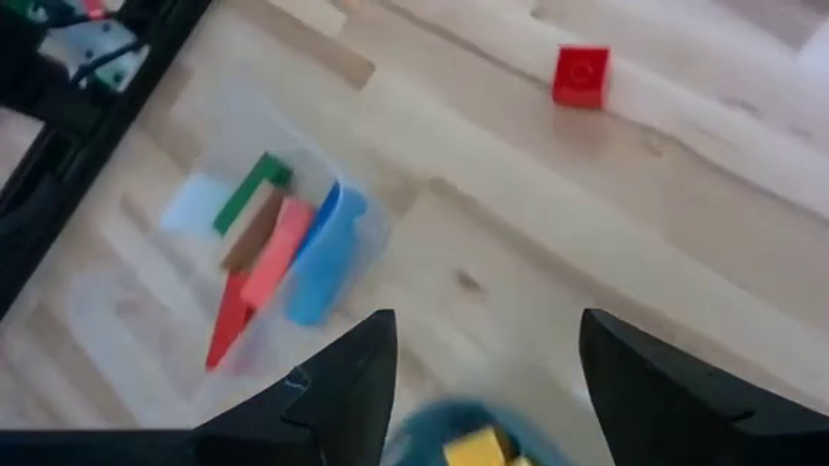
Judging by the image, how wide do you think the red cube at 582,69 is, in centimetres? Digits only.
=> 3.3
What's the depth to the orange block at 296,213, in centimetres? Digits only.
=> 32.9
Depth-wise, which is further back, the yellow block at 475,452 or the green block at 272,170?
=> green block
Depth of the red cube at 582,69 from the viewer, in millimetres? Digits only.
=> 292
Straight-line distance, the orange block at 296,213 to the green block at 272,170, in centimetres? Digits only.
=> 5.2
